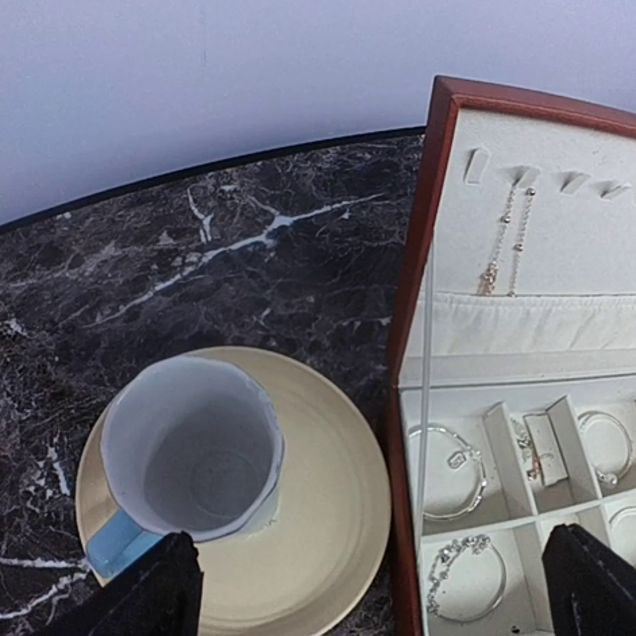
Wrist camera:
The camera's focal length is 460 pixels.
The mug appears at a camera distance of 24.9 cm.
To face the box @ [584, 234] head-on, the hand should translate 11.5 cm to the right and 3.4 cm up.
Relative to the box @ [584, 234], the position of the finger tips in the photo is lower.
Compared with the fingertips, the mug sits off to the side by 10.3 cm to the left.
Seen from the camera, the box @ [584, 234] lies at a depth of 22.8 cm.
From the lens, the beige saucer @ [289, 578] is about 25.2 cm away.
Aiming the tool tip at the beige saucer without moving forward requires 4.9 cm to the left and 16.5 cm down.
